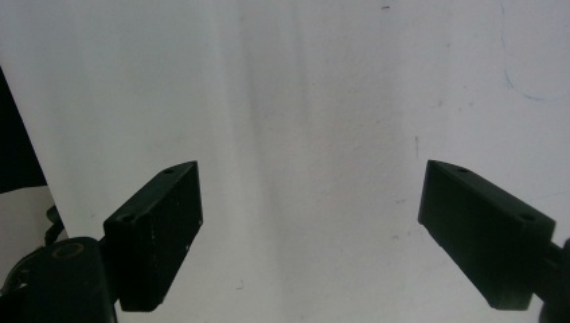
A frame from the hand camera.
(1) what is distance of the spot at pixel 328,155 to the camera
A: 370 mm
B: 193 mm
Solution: B
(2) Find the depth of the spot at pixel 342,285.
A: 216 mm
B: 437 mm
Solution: A
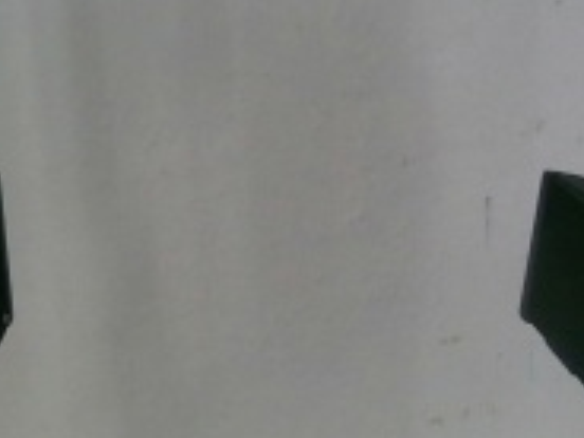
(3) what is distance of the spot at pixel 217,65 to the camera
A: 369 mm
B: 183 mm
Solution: B
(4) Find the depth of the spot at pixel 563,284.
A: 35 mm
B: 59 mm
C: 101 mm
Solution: C
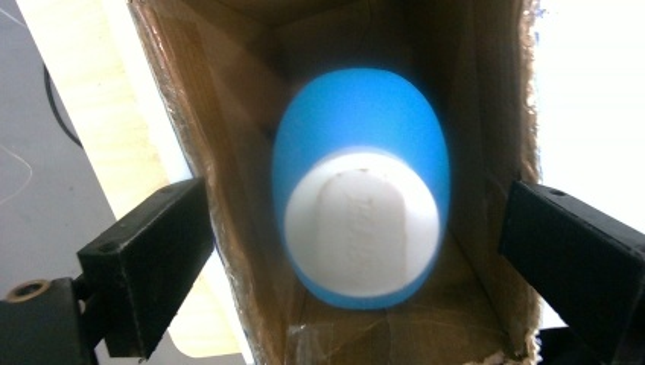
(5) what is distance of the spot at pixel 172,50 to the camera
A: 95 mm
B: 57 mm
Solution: A
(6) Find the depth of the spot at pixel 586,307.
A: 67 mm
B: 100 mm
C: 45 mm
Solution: A
